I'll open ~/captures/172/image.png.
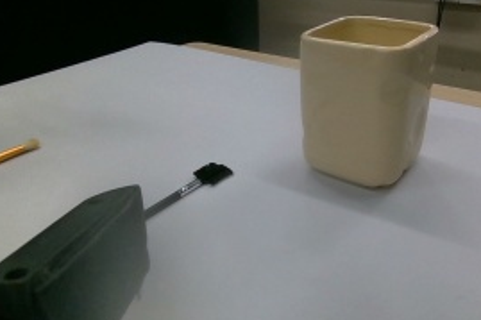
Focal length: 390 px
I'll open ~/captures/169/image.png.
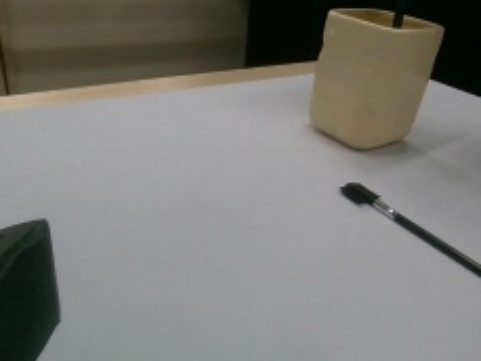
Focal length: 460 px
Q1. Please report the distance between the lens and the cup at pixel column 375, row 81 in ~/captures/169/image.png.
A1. 15.2 inches

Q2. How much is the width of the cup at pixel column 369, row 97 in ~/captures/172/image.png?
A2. 3.7 inches

